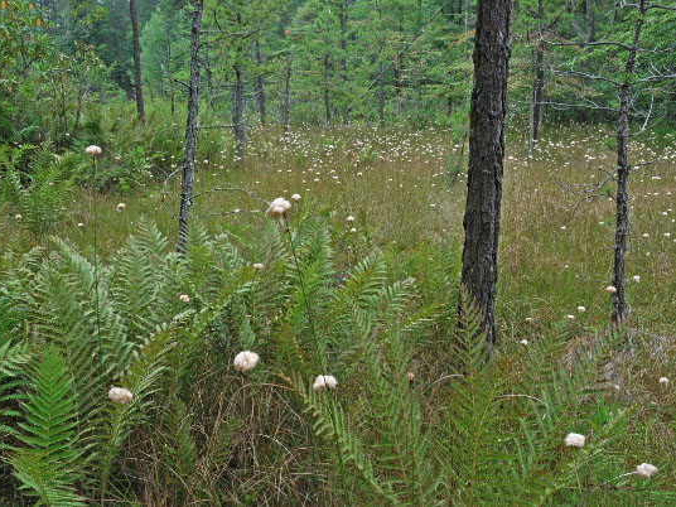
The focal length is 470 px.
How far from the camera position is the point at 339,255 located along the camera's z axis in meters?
4.06

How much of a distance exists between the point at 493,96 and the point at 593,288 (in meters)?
2.64

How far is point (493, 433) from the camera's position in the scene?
1.48 metres

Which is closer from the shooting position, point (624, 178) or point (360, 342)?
point (360, 342)

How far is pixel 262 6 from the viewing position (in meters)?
9.33

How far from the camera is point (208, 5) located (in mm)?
8609

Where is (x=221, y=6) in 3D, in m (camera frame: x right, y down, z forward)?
(-2.22, -4.71, 8.98)

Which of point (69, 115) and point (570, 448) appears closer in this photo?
point (570, 448)

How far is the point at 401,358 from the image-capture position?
1652 millimetres

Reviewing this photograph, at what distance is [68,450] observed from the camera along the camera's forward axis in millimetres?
1688

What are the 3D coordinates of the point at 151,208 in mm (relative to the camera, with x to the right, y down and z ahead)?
(-2459, -593, 6244)

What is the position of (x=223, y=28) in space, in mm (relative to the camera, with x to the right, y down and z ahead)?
(-2255, -4457, 9311)

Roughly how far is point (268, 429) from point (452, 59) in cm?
2131

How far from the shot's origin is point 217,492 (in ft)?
5.62

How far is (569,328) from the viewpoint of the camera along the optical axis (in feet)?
11.5

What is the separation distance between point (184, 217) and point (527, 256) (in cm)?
318

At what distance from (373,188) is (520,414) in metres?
5.24

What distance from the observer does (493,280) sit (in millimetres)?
2434

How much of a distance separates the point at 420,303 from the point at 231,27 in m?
8.29

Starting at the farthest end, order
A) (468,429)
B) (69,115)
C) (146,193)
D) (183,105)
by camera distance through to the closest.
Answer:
(183,105) → (69,115) → (146,193) → (468,429)

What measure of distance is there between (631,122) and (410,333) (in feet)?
55.6

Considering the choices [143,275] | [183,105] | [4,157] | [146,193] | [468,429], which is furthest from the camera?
[183,105]
